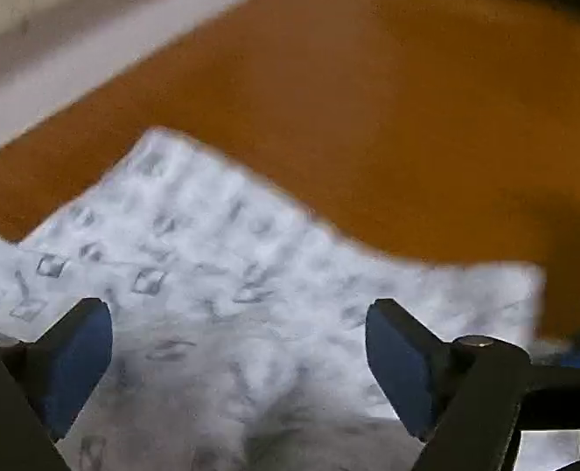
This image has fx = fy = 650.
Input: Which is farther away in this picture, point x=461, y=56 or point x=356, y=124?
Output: point x=461, y=56
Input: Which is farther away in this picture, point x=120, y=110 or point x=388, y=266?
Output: point x=120, y=110
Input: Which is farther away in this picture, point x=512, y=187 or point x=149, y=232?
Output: point x=512, y=187
